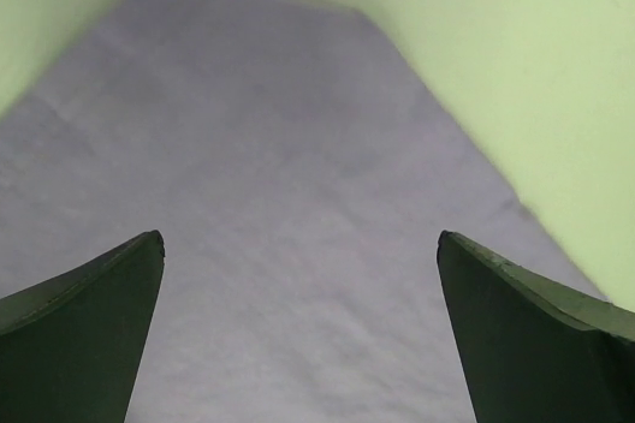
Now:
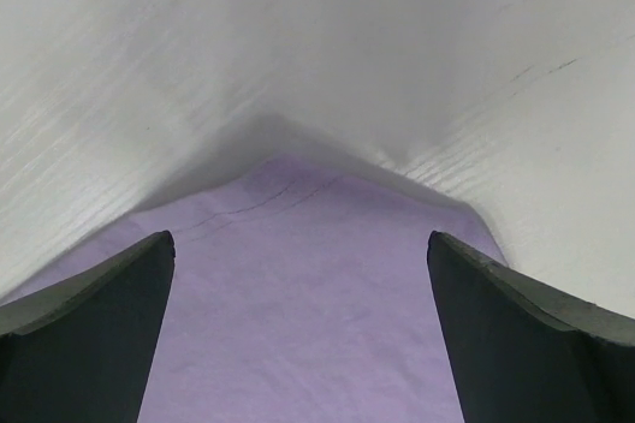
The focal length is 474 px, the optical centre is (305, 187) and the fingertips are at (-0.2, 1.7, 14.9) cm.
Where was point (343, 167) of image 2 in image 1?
out of view
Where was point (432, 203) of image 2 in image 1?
[320, 5]
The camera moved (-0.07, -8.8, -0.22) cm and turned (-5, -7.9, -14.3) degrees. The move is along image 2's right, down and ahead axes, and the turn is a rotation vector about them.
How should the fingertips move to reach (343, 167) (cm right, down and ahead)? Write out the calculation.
Same point in image 1: out of view, so can't triangulate
Estimated depth ≈ 17.2 cm
Right of the camera = (x − centre x) × depth / focal length = (343 − 305) × 17.2 / 474 = 1.4 cm
Down from the camera = (y − centre y) × depth / focal length = (167 − 187) × 17.2 / 474 = -0.7 cm
Offset = (right, down, depth) − fingertips = (1.4, -0.7, 17.2) − (-0.2, 1.7, 14.9) = (1.6, -2.4, 2.3) cm
Between the fingers? no
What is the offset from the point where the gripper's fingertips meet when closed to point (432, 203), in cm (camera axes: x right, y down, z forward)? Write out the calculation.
Same point in image 1: (320, 5)
Lens distortion: small
With the camera's turn undone = (320, 5) rotated by (5, 7.9, 14.3) degrees = (440, -30)
Shift in y = -30 − 203 = -233 px
Pixels from centre = -30 − 187 = -217 px
Depth = (focal length × move down − pixels from centre × move ahead) / shift = (474 × (-8.8) − (-217) × (-0.22)) / (-233) = (-4171.2 − 47.74) / (-233) = -4218.94 / (-233) = 18.1 cm
Right of the camera = (x − centre x) × depth / focal length = (432 − 305) × 18.1 / 474 = 4.8 cm
Down from the camera = (y − centre y) × depth / focal length = (203 − 187) × 18.1 / 474 = 0.6 cm
Offset = (right, down, depth) − fingertips = (4.8, 0.6, 18.1) − (-0.2, 1.7, 14.9) = (5.0, -1.1, 3.2) cm
Between the fingers? no
